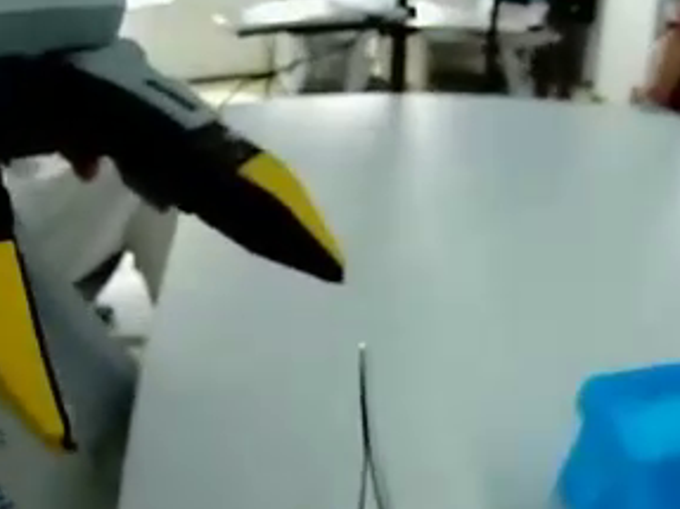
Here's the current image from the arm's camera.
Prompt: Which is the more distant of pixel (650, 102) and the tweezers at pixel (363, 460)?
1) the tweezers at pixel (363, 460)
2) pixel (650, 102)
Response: 2

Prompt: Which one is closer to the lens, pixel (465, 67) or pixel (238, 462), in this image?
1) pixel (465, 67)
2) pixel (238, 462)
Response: 2

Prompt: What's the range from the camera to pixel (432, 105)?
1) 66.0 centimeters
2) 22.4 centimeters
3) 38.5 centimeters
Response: 1

